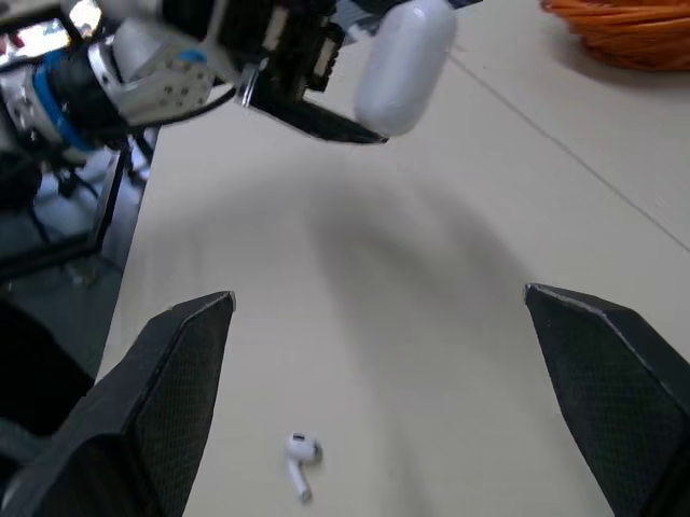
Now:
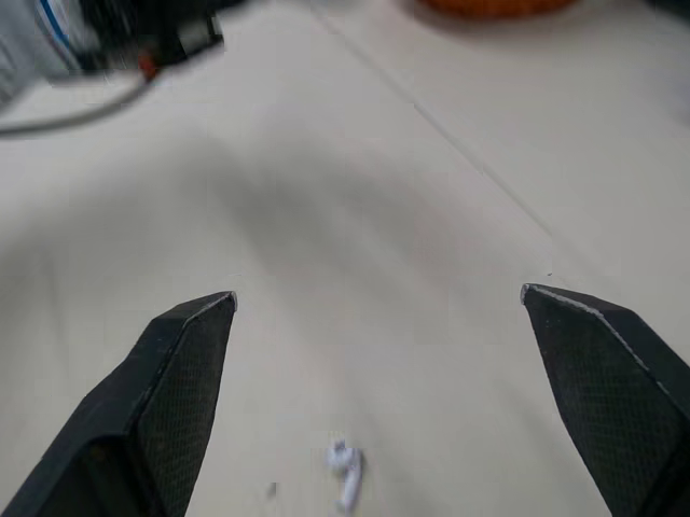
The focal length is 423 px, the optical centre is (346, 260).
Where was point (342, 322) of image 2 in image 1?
[499, 392]
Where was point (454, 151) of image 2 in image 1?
[645, 203]
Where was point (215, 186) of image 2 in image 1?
[361, 222]
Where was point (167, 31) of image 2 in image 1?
moved
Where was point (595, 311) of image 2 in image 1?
on the gripper
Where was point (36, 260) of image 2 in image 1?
[187, 276]
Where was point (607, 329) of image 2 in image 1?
on the gripper
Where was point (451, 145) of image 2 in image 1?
[640, 196]
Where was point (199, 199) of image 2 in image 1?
[345, 233]
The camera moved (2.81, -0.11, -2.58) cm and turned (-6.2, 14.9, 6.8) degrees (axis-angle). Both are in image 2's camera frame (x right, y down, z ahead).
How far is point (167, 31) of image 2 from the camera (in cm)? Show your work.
Match in image 1: it moved, so can't triangulate
Depth ≈ 19.6 cm
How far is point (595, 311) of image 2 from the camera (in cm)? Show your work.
Match in image 1: it moves with the camera, so can't triangulate
Depth ≈ 7.5 cm
